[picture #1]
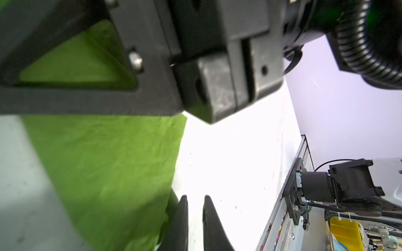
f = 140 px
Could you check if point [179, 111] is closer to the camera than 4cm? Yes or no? no
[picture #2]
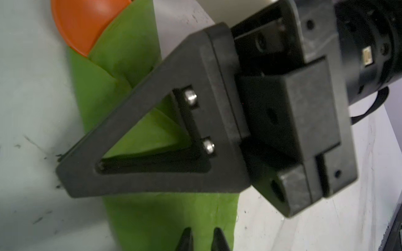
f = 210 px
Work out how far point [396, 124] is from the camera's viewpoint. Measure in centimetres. approximately 53.4cm
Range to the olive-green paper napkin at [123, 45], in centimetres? approximately 11.1cm
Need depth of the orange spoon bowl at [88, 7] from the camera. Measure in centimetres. approximately 10.9cm
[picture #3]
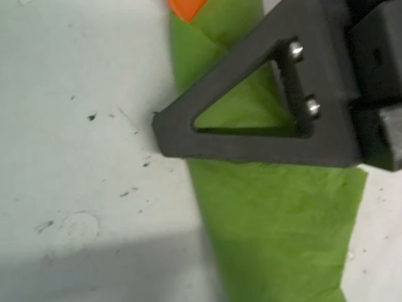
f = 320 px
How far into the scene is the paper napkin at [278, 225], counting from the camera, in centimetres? approximately 13.8cm
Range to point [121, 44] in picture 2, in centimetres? approximately 11.1cm
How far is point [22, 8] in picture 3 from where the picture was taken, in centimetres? approximately 15.0cm
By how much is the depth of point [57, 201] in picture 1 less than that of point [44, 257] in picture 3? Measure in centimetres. 5.7cm
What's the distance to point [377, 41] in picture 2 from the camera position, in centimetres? approximately 9.3cm
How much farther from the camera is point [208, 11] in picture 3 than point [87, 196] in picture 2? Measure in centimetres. 6.9cm
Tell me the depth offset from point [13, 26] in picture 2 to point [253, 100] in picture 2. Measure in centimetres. approximately -2.4cm
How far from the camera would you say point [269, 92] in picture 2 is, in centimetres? approximately 6.6cm
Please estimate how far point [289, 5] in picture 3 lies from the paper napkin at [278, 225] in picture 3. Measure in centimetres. approximately 8.4cm
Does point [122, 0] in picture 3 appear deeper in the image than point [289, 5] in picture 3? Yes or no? yes
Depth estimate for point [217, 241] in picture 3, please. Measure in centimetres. approximately 13.9cm
